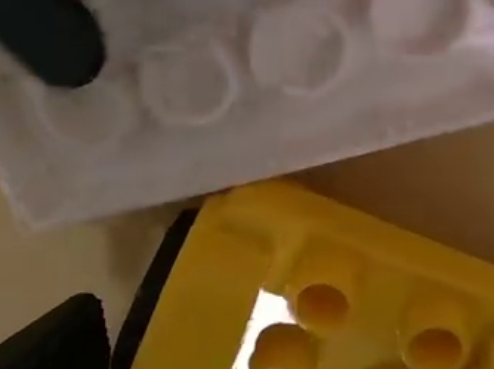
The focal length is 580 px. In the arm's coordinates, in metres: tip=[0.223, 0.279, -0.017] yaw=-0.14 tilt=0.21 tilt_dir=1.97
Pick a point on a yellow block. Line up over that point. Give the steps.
Yellow block: at (321, 263)
Going straight down, the gripper lands at: (321, 322)
Error right in the image: about 0.001 m
Error up in the image: about 0.018 m
Image right, in the arm's axes = (cos(yaw), sin(yaw)) = (cos(-0.14), sin(-0.14)) = (0.990, -0.140)
Image up, in the arm's axes = (-sin(yaw), cos(yaw)) = (0.140, 0.990)
Move = error right * image right + error up * image up = 0.001 * (0.990, -0.140) + 0.018 * (0.140, 0.990) = (0.004, 0.018) m
Target = tip + move = (0.223, 0.279) + (0.004, 0.018) = (0.227, 0.297) m
Length of the move = sqrt(0.004^2 + 0.018^2) = 0.018 m
Lined up already (within 0.02 m)? 0.018 < 0.02, so yes
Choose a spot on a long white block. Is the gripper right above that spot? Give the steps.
Long white block: at (366, 12)
Going straight down, the gripper lands at: (321, 322)
Error right in the image: about 0.007 m
Error up in the image: about 0.051 m
Image right, in the arm's axes = (cos(yaw), sin(yaw)) = (cos(-0.14), sin(-0.14)) = (0.990, -0.140)
Image up, in the arm's axes = (-sin(yaw), cos(yaw)) = (0.140, 0.990)
Move = error right * image right + error up * image up = 0.007 * (0.990, -0.140) + 0.051 * (0.140, 0.990) = (0.014, 0.050) m
Target = tip + move = (0.223, 0.279) + (0.014, 0.050) = (0.237, 0.329) m
Length of the move = sqrt(0.014^2 + 0.050^2) = 0.052 m
Lined up (within 0.02 m)? 0.052 >= 0.02, so no
